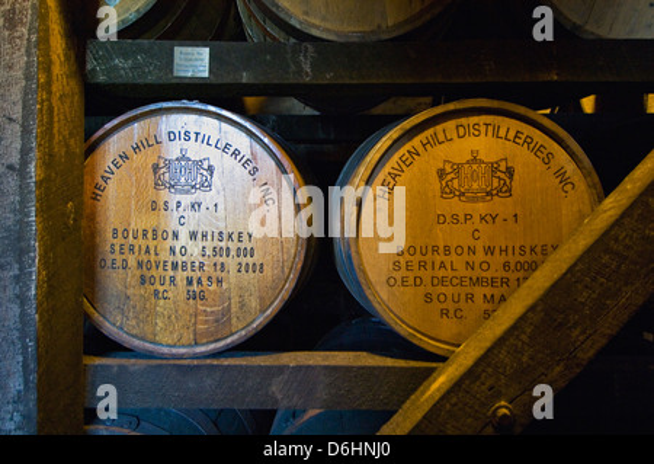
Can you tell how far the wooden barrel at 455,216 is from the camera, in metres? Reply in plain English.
I'd estimate 0.932 metres.
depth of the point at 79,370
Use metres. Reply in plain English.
It's 0.968 metres away.
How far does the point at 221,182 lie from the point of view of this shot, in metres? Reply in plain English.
Looks like 0.931 metres.
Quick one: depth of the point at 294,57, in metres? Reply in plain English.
0.945 metres from the camera.
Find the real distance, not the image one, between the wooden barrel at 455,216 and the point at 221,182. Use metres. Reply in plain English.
About 0.485 metres apart.
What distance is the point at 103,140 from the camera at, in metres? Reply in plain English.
Maybe 0.951 metres.
